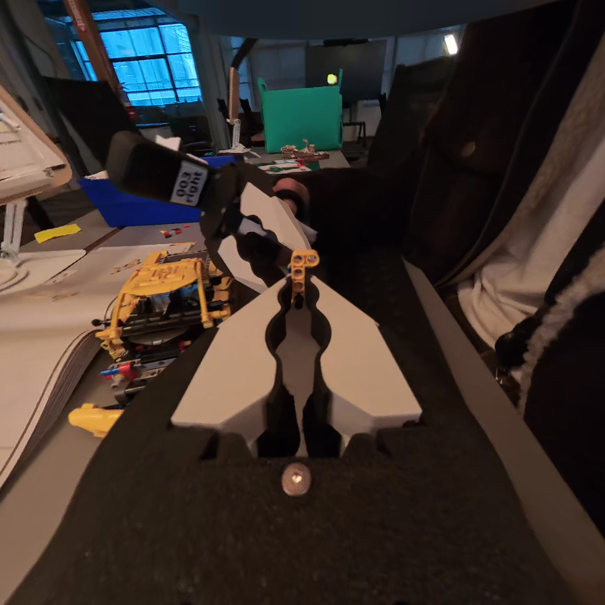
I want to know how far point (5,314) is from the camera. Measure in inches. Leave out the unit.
11.2
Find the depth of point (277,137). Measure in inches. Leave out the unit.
51.5
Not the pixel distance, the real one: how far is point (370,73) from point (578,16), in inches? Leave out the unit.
254.3
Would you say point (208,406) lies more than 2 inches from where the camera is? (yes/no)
Yes.
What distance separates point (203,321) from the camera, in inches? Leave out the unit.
9.1
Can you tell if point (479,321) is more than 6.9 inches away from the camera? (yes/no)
Yes.
